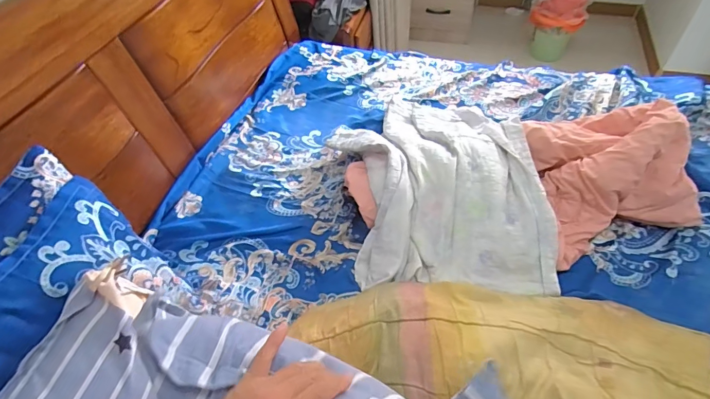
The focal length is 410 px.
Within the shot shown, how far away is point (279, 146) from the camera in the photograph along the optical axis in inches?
56.41

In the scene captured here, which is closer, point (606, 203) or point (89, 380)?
point (89, 380)

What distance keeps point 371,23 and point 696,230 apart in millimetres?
1788

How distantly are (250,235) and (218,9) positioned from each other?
0.795 meters

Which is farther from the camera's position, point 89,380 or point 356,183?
point 356,183

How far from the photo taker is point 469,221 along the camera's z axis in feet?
3.401

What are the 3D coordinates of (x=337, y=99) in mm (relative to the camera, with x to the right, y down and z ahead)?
(-69, -388, 1603)

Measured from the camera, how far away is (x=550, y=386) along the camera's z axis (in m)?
0.808

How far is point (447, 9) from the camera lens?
2647 millimetres

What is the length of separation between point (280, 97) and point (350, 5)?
0.753 metres

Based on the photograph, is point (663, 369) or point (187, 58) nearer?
point (663, 369)

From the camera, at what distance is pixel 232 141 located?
57.09 inches

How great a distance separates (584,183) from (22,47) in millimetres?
1330

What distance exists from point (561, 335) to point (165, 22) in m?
1.315

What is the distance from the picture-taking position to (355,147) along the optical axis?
124.2 cm

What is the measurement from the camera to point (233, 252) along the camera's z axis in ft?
3.786

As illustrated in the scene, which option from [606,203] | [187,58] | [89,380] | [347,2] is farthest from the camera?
[347,2]

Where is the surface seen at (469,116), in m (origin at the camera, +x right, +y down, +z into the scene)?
(0.380, -0.273, 1.366)

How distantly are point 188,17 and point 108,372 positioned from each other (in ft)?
3.461

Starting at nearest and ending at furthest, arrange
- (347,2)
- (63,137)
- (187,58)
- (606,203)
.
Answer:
(63,137), (606,203), (187,58), (347,2)

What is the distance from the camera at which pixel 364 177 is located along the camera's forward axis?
114.7 cm

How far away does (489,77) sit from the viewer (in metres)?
1.602

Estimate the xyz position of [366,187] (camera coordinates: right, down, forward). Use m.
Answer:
(0.030, -0.031, 1.118)
